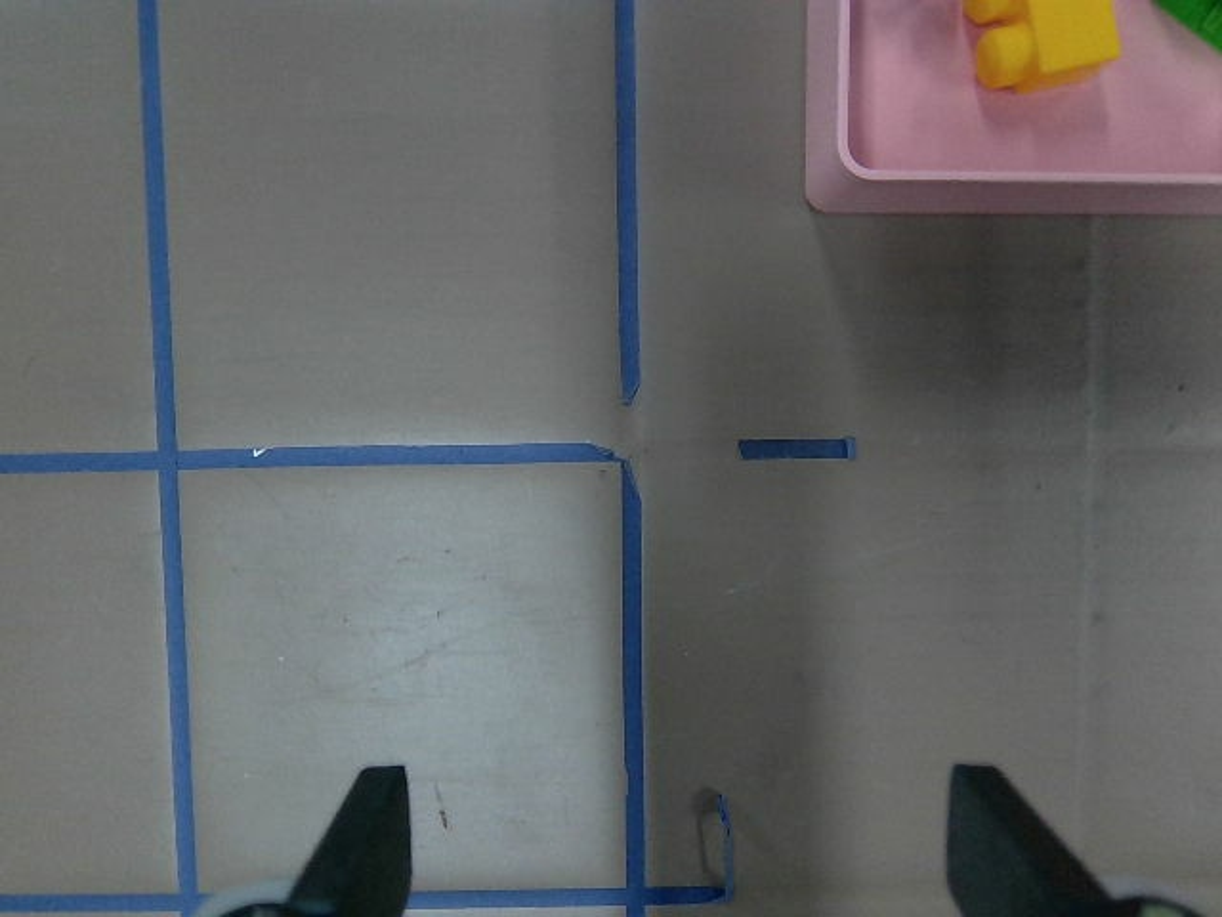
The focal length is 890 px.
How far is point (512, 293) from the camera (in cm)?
45.4
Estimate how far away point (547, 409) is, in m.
0.458
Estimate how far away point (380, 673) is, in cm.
46.7
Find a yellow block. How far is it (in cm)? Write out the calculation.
Pixel: (1041, 42)
Endpoints: (978, 45), (1119, 45)
Size in the image = 1119 - 978 = 141 px
Physical size ~ 6.3 cm
Distance from the camera = focal length * physical size / size in the image = 890 * 6.3 / 141 = 39.8 cm
